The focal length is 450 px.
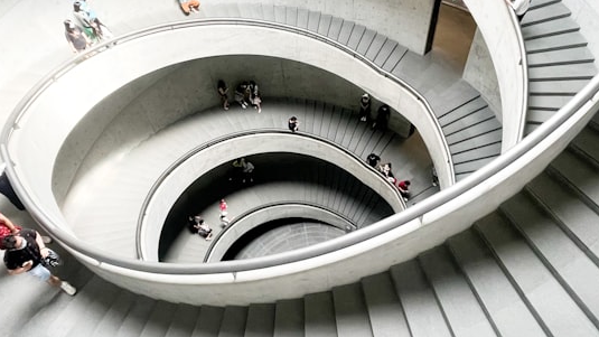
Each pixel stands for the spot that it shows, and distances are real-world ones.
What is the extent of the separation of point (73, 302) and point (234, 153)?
373 inches

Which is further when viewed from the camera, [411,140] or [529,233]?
[411,140]

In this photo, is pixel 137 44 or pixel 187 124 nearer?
pixel 137 44

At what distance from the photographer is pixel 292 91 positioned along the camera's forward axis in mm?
16407

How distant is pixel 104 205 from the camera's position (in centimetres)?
1257

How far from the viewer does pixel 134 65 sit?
1084cm

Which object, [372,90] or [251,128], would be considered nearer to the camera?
[372,90]

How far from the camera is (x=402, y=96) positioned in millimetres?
11796

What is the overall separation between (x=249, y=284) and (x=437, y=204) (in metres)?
2.20

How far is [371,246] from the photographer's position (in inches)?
174

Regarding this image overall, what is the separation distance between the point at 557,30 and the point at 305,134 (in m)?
8.67

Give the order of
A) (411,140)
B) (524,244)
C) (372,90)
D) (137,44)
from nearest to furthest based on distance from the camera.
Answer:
(524,244), (137,44), (372,90), (411,140)

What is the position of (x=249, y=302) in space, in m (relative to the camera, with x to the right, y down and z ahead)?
(-0.58, 1.57, 5.48)

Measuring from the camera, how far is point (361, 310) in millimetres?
4867

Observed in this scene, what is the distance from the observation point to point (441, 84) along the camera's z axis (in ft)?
39.3

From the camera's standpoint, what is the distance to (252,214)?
57.9 ft

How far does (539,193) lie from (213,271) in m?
3.48

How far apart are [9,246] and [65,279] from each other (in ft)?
3.90

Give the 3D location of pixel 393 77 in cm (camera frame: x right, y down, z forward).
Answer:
(253, -244, 1172)

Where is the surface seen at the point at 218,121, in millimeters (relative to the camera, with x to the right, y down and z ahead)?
(-2718, -1661, 15534)

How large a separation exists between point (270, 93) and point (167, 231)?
19.7 ft

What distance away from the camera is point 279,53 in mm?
12978

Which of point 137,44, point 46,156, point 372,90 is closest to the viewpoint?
point 46,156
